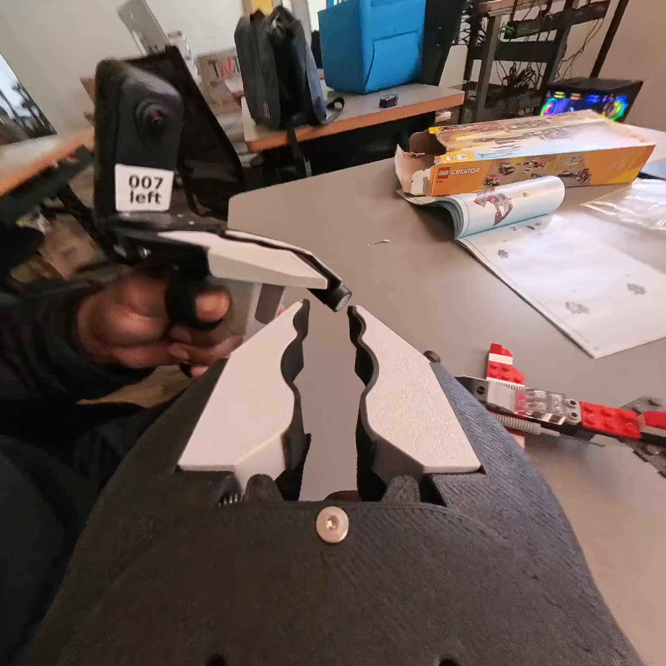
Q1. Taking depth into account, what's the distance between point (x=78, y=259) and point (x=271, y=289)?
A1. Approx. 107.4 in.

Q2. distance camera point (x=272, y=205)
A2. Approx. 19.7 in.

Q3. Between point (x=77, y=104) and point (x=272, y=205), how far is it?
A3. Approx. 261.5 in.

